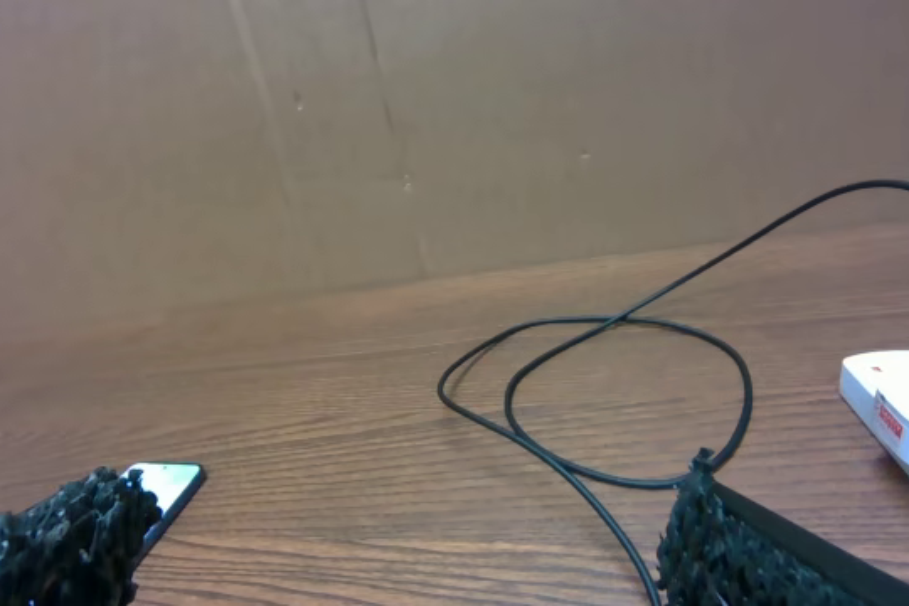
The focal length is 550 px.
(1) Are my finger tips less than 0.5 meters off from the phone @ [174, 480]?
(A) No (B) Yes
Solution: (B)
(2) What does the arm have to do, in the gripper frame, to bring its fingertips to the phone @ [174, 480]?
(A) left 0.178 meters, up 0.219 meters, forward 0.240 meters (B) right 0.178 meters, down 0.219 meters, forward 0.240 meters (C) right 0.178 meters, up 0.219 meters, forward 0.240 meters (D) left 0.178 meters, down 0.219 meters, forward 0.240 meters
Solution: (D)
